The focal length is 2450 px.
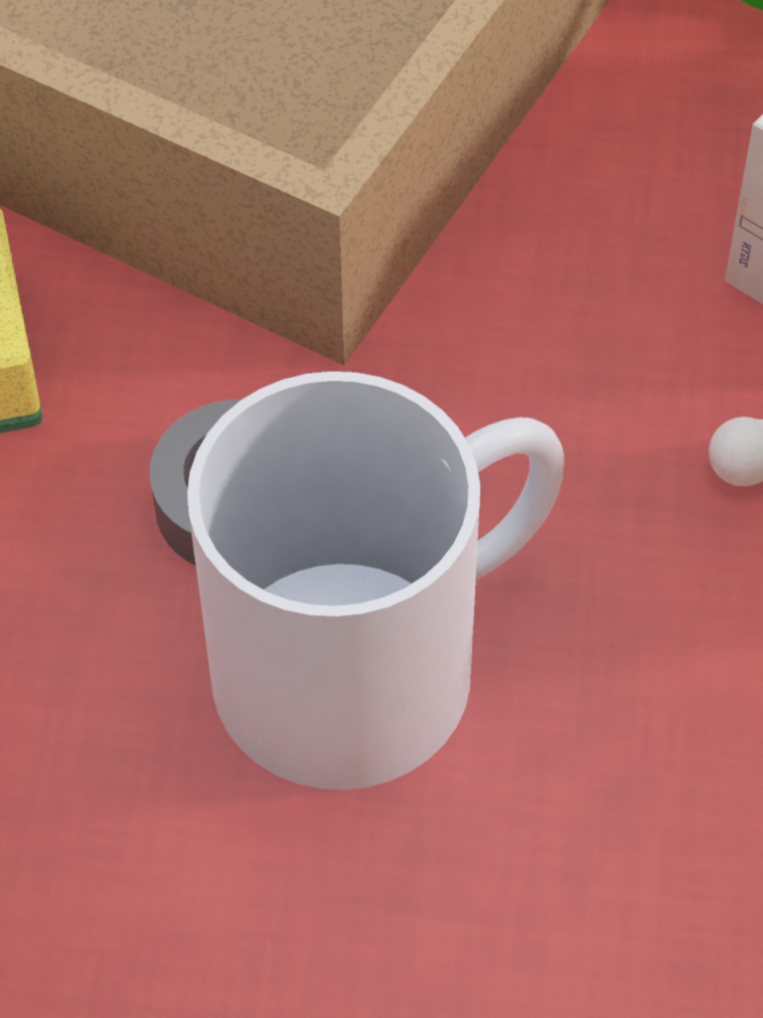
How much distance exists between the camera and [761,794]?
2.330 ft

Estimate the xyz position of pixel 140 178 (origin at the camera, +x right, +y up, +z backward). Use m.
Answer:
(-0.076, 0.104, -0.773)

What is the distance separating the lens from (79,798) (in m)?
0.711

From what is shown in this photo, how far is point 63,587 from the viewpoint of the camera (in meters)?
0.750

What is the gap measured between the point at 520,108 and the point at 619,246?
0.207 ft

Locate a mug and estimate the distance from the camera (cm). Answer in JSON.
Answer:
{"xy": [346, 534], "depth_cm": 73.4}

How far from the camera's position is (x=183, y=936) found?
687mm

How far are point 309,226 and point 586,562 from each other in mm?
133

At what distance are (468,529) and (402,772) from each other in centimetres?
10.2

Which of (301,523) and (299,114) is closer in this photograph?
(301,523)

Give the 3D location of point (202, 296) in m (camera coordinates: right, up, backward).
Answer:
(-0.059, 0.070, -0.809)

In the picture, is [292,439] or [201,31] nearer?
[292,439]

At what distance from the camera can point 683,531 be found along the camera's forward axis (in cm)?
75.9

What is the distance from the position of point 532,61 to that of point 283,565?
209 millimetres

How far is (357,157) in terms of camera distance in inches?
29.31

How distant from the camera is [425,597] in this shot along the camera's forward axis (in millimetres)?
637

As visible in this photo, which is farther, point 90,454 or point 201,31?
point 201,31

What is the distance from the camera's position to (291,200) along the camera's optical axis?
2.423 feet
